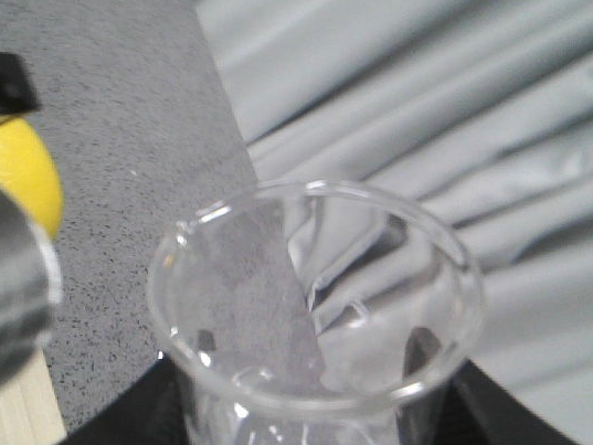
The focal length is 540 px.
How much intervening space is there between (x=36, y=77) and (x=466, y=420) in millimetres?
402

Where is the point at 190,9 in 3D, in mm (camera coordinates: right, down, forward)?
(-124, -251, 646)

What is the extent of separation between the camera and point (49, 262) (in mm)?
108

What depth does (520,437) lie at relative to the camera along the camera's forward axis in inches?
2.86

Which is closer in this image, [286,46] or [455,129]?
[455,129]

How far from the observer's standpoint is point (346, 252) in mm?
114

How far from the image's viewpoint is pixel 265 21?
624 millimetres

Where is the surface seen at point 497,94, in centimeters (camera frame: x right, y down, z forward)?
(18.4, -11.7, 49.1)

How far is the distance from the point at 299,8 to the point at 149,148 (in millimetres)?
253

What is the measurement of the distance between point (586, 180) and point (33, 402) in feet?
1.419

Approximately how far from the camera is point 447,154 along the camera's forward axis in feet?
1.630

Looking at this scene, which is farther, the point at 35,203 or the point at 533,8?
the point at 533,8

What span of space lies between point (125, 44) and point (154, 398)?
482mm

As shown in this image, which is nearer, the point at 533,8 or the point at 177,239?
the point at 177,239

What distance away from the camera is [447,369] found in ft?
0.303

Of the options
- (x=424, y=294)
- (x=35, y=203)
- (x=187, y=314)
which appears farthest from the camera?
(x=35, y=203)

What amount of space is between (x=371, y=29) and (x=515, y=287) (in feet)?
0.958

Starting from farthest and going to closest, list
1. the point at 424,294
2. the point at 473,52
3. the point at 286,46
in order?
the point at 286,46 → the point at 473,52 → the point at 424,294

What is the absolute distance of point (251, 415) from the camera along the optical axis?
73mm

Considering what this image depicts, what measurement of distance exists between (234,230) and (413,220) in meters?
0.036

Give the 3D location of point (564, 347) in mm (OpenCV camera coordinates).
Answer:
(246, 114, 491)

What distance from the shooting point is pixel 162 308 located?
79mm

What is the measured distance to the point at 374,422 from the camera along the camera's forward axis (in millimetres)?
70
